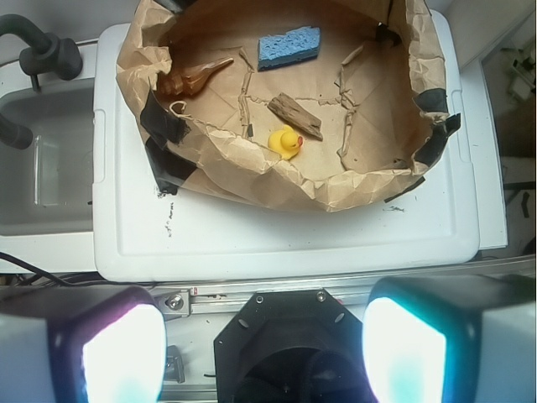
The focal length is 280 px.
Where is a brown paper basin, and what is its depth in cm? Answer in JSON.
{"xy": [252, 168], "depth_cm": 18.4}
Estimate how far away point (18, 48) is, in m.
0.321
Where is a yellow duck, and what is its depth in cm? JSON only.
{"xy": [286, 143], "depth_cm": 27.5}
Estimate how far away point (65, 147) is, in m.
0.316
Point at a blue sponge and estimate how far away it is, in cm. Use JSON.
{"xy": [289, 48], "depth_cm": 28.4}
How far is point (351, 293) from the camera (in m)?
0.280
